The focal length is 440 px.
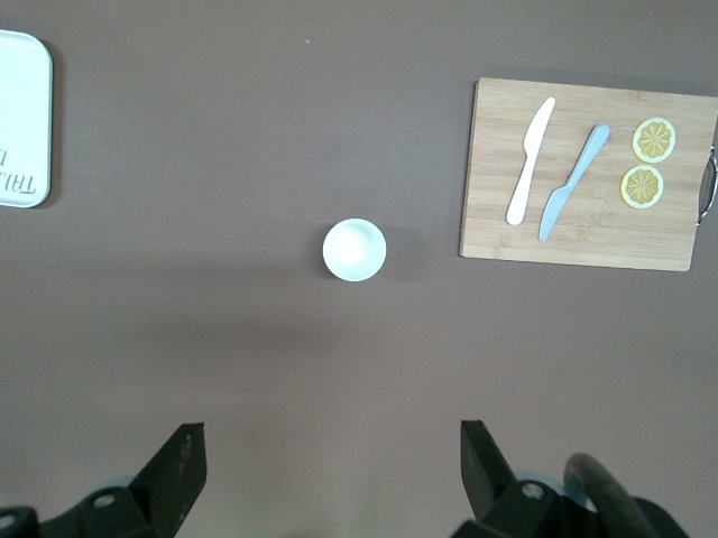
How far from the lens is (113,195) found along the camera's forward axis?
1.935 ft

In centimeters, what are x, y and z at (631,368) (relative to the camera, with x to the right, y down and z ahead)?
(40.3, 14.6, 64.3)

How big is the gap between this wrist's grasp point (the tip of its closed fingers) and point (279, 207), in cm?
47.0

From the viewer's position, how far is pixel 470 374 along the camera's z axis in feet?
2.093

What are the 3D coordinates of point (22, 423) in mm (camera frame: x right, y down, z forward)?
(-495, 223, 629)

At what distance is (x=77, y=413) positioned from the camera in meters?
0.630

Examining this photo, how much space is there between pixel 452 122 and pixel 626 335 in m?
0.403

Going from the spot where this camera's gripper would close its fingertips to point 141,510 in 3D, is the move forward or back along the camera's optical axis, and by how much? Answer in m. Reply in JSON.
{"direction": "back", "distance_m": 0.056}

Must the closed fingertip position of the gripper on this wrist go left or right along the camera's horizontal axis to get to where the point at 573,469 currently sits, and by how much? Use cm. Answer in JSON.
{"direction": "right", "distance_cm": 7.1}

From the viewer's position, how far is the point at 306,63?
0.574m

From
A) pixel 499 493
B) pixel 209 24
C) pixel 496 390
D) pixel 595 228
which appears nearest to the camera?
pixel 499 493

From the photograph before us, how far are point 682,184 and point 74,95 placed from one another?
83.7 cm

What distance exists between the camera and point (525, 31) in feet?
1.890

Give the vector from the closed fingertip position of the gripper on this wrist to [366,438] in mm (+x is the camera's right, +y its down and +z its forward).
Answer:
(18, 192, 483)

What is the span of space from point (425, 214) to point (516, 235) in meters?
0.130

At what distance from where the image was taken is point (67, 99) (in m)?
0.571

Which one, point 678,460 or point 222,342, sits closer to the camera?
point 222,342

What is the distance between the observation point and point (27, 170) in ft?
1.896

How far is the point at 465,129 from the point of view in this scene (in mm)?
591

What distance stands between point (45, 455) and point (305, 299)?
1.488ft

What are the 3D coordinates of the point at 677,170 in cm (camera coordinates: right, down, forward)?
(43.8, -13.9, 59.6)

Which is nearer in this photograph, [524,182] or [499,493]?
[499,493]

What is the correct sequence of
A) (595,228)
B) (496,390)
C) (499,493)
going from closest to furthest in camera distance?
1. (499,493)
2. (595,228)
3. (496,390)

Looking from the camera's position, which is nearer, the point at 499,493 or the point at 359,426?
the point at 499,493

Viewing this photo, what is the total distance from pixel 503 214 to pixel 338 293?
0.253 meters

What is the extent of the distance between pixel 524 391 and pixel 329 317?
1.020 feet

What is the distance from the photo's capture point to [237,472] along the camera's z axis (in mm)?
648
